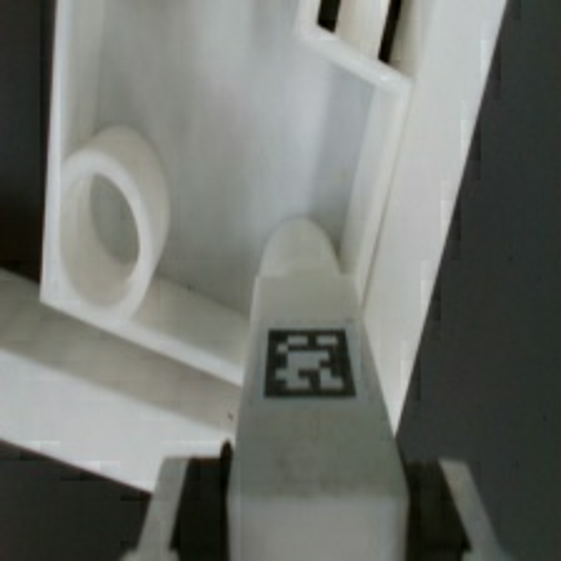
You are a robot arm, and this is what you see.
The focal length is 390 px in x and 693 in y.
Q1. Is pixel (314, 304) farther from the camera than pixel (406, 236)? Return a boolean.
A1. False

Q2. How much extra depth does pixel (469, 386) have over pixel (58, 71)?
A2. Approximately 6.0cm

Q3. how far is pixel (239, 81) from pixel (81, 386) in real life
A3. Approximately 8.1cm

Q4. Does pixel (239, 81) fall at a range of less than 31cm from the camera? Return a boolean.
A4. True

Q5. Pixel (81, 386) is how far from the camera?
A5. Approximately 13.6cm

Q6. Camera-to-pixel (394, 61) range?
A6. Approximately 13.5cm

